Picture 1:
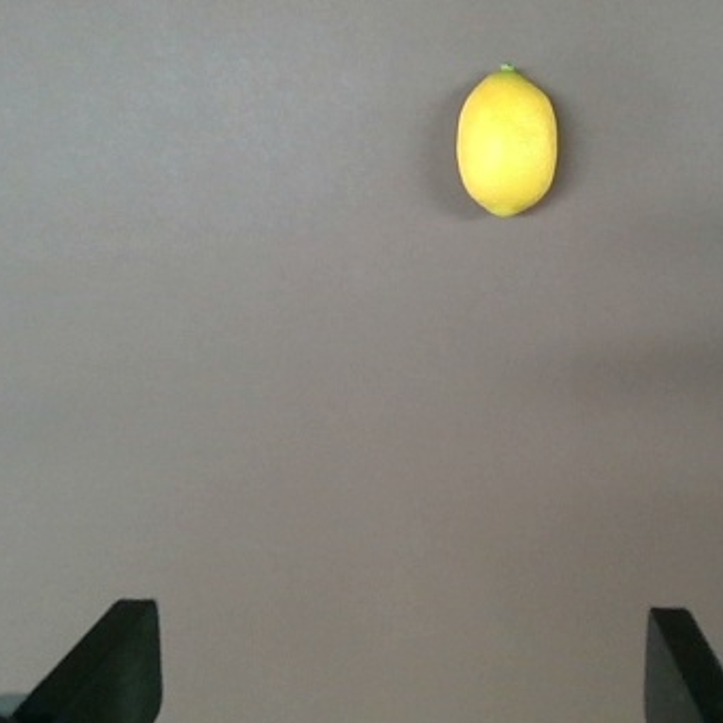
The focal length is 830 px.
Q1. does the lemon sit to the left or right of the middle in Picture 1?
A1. right

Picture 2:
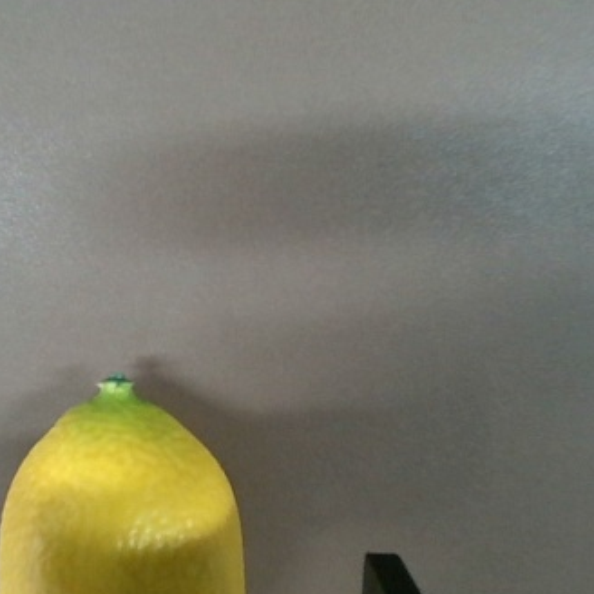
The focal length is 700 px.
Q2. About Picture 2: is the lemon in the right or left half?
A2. left

